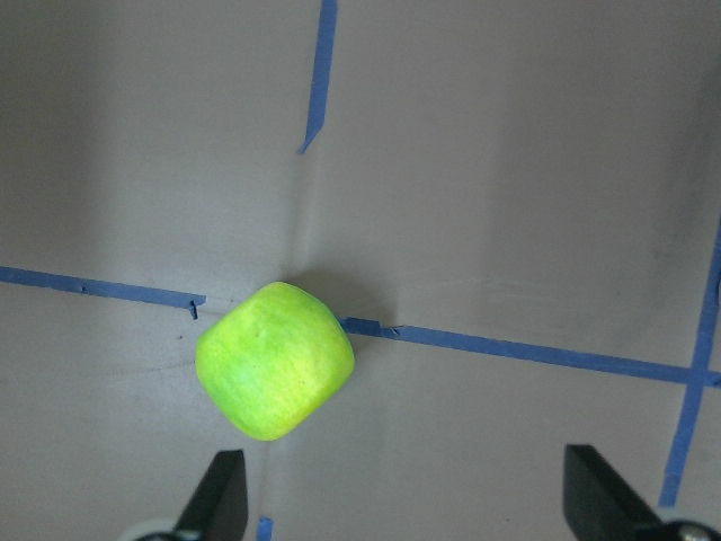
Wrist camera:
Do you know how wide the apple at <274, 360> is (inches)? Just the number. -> 3.0
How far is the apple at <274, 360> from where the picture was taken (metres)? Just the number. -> 0.260
